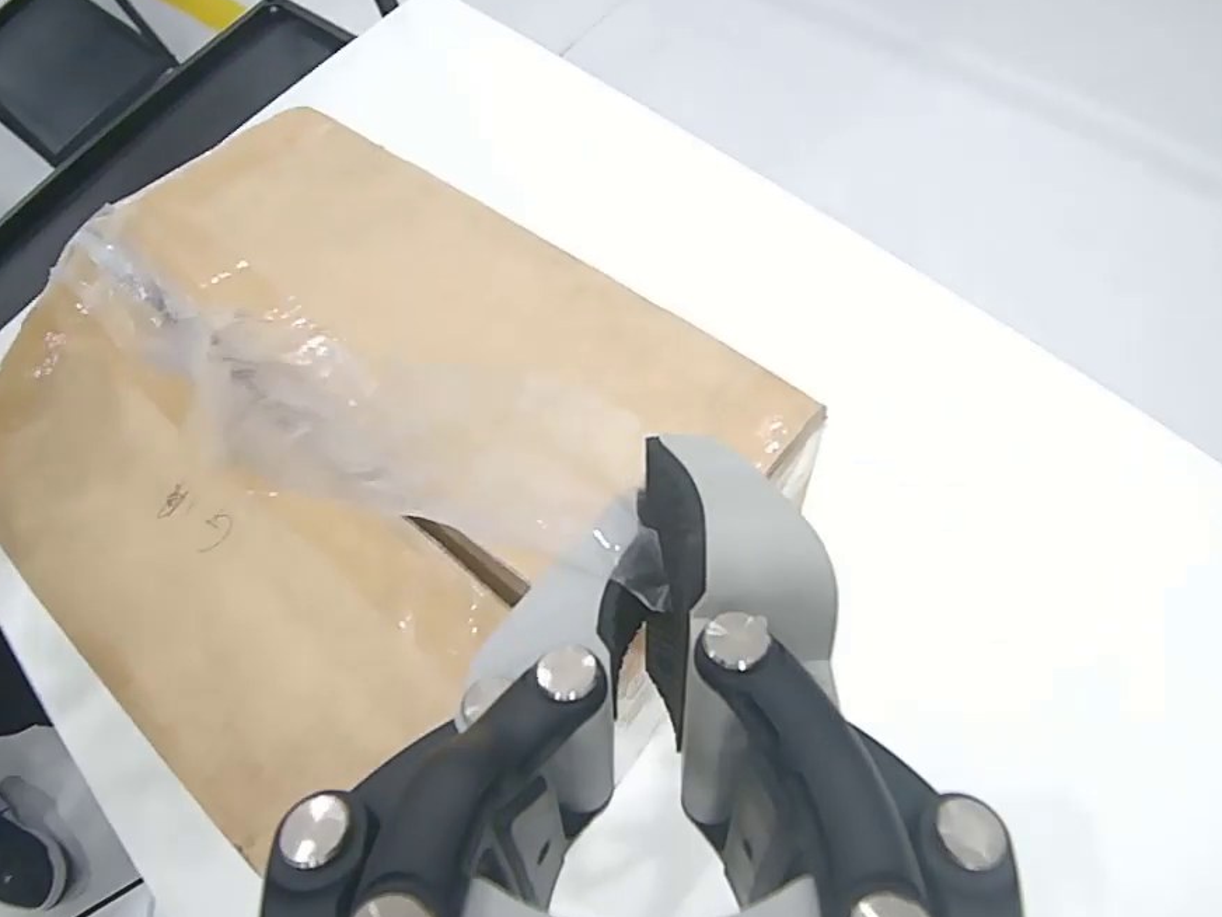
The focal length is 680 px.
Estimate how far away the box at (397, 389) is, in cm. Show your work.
True size ~ 24.1 cm
Opposite edges: (60, 624), (580, 263)
Size in the image = sqrt((580 - 60)**2 + (624 - 263)**2) = 633 px
Depth = focal length * true size / size in the image = 680 * 24.1 / 633 = 25.9 cm
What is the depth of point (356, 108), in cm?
56.6
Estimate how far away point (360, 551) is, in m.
0.24
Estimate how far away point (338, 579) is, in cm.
23.8
